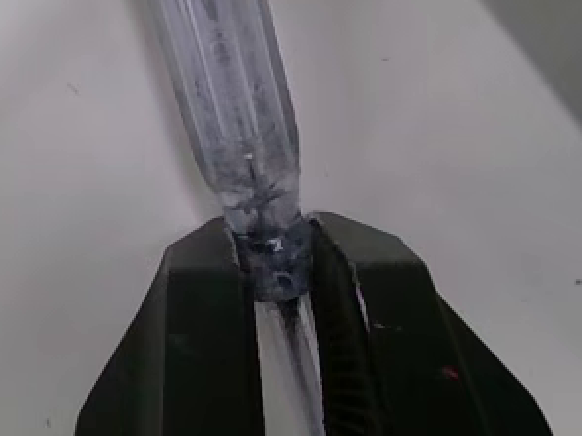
**Question:** The spot at <518, 122> is how far from the camera?
A: 68 millimetres
B: 97 millimetres
**Answer:** B: 97 millimetres

**Question:** What is the depth value of the spot at <172, 234>?
A: 95 millimetres
B: 52 millimetres
**Answer:** A: 95 millimetres

**Question:** I'm wondering how far the spot at <71, 77> is from the spot at <172, 234>.
**Answer:** 23 millimetres

**Question:** Are the camera and the spot at <347, 65> separated by more than 200 millimetres?
A: No
B: Yes
**Answer:** A: No

**Question:** I'd like the distance from the camera to the spot at <372, 57>.
A: 92 millimetres
B: 198 millimetres
C: 43 millimetres
**Answer:** A: 92 millimetres

